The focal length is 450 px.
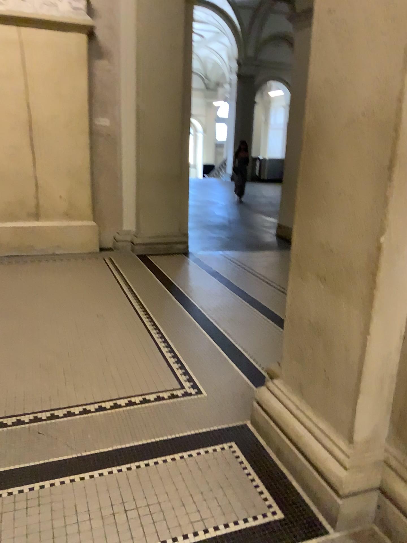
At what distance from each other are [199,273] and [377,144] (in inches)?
138

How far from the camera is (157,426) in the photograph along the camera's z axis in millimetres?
2262

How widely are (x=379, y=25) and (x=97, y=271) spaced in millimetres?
3850

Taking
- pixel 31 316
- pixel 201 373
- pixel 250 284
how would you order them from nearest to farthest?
1. pixel 201 373
2. pixel 31 316
3. pixel 250 284

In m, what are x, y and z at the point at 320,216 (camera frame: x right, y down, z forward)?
(0.46, -0.21, 1.79)

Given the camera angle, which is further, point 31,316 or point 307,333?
point 31,316

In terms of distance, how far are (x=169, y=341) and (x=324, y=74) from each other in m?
2.08

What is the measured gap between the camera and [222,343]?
322 cm

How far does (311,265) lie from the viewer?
1.88 meters

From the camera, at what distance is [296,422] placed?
1.96 m

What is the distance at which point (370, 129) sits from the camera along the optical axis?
1.51m

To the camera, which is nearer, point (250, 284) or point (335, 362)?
point (335, 362)

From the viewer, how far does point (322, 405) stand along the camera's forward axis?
187cm

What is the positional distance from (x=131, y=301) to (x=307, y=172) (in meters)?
2.50

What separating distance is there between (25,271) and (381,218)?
13.4ft

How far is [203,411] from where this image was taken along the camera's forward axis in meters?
2.40

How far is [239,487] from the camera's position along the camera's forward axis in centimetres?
186

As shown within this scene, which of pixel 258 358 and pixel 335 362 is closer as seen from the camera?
pixel 335 362

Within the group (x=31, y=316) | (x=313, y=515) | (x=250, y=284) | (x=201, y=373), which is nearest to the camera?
(x=313, y=515)

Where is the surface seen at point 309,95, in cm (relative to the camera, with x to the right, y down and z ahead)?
(42, -70, 181)

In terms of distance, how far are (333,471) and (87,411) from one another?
1282mm

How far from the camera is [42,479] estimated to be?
1.87 m

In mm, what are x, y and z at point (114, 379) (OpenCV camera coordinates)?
(-535, 653, 2689)
